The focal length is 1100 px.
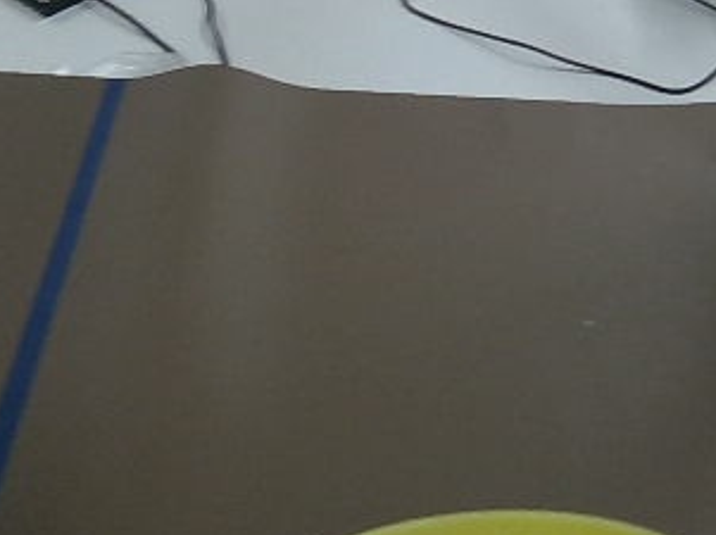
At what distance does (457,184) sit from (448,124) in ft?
0.156

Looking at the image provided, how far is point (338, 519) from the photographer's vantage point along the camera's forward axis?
408mm

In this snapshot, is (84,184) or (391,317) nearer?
(391,317)

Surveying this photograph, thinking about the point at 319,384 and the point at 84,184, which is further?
the point at 84,184

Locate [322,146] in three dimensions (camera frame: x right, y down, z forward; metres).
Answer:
(-0.018, -0.061, 0.555)

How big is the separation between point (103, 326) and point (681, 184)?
0.289m

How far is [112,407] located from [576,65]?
494 millimetres

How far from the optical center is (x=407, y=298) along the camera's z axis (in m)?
0.486

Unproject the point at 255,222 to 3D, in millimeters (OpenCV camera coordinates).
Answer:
(-47, -21, 514)

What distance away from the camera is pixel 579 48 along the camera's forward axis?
0.820 m

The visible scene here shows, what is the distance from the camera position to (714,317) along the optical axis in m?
0.490

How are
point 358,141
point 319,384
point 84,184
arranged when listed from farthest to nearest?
point 358,141
point 84,184
point 319,384

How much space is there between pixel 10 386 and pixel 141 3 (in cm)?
45.2

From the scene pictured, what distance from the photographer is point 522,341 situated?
473 mm

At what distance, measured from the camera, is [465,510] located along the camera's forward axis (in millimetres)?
414

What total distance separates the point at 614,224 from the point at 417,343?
0.416ft

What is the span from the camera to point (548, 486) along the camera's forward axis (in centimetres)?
42.3

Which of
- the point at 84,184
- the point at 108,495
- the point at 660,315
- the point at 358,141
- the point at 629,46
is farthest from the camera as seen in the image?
the point at 629,46

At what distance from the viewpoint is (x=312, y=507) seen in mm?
411

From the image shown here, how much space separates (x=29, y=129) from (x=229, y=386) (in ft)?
0.623

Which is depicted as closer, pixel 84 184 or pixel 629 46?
pixel 84 184

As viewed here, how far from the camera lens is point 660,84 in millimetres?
793

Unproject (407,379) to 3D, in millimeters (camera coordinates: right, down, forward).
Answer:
(21, 45, 455)
